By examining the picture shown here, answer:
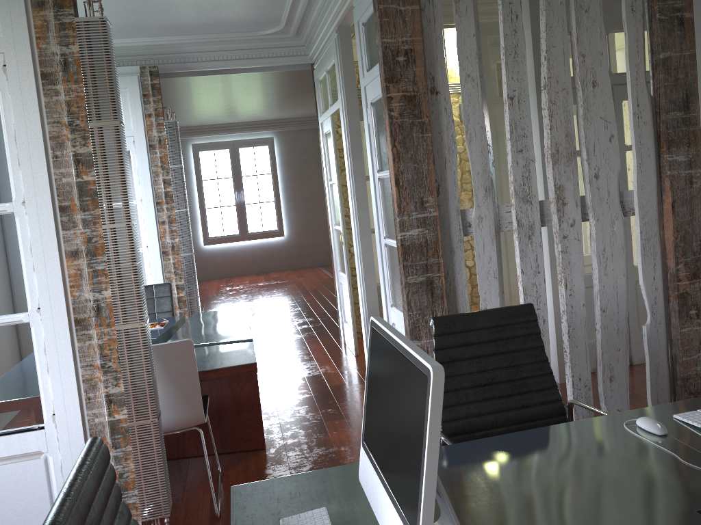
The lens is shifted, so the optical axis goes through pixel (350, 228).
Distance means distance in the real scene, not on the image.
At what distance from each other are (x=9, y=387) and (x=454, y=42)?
5173 millimetres

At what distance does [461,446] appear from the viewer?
5.97 feet

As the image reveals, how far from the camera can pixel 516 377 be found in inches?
89.6

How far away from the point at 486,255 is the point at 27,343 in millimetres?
1907

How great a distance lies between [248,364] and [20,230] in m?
1.36

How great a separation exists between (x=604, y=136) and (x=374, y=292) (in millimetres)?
2514

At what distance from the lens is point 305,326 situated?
6.96 m

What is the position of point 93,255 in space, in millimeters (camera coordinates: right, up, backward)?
(-1006, -104, -2371)

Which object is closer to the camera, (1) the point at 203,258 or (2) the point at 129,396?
(2) the point at 129,396

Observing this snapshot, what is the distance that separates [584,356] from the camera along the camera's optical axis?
2.75m

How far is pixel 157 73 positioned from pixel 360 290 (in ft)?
8.64

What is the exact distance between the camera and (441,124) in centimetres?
257

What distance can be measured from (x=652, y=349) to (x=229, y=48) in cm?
444

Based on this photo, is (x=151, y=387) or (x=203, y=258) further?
(x=203, y=258)

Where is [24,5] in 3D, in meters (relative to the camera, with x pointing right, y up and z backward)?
(-1.23, 0.85, -2.29)

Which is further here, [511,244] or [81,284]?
[511,244]

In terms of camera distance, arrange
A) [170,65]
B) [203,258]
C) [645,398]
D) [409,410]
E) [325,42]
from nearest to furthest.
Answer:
[409,410] → [645,398] → [325,42] → [170,65] → [203,258]

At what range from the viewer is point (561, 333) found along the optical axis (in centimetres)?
429

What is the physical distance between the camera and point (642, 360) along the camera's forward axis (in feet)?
14.9

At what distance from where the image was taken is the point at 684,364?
281 centimetres

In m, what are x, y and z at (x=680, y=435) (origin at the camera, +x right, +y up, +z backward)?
(0.95, -0.60, -1.74)

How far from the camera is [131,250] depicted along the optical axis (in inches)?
93.8

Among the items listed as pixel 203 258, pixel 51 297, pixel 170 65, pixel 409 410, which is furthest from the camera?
pixel 203 258
